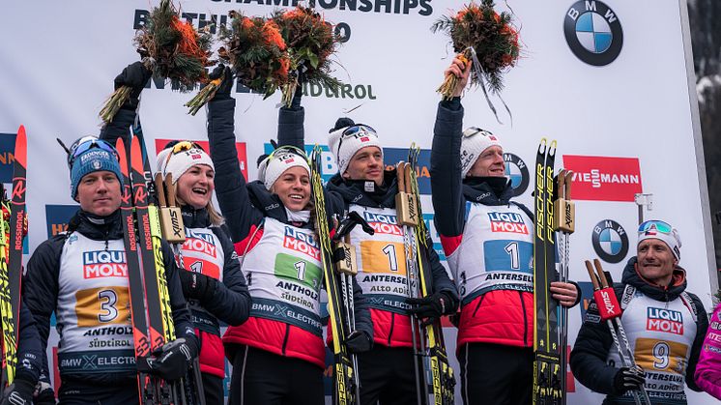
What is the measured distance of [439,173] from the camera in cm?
1057

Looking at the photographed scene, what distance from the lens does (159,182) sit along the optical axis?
9.41 meters

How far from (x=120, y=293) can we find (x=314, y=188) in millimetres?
2053

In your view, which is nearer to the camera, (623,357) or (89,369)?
(89,369)

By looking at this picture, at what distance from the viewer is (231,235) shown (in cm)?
1005

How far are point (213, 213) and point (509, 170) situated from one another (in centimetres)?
340

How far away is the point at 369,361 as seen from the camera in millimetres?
10016

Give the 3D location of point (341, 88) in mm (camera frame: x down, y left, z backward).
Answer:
(-703, 116, -12430)

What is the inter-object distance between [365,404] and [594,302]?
6.62 feet

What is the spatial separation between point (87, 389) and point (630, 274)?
14.4 feet

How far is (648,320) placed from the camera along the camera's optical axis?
1111cm

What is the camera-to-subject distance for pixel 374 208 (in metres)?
10.6

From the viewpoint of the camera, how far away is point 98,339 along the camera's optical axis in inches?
318

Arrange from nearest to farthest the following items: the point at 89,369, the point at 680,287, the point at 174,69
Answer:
the point at 89,369 → the point at 174,69 → the point at 680,287

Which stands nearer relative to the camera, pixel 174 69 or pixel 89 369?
pixel 89 369

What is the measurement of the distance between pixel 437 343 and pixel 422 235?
72 centimetres

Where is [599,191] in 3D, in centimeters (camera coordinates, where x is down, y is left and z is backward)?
(-7, -156, -1317)

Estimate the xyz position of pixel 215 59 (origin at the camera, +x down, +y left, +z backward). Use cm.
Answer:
(-76, 78, -1079)

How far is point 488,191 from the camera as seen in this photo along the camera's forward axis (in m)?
11.1

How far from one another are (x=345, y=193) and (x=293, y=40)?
0.88m

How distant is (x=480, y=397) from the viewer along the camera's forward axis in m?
10.2

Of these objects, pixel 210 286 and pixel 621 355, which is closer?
pixel 210 286

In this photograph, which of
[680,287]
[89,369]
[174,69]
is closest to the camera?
[89,369]
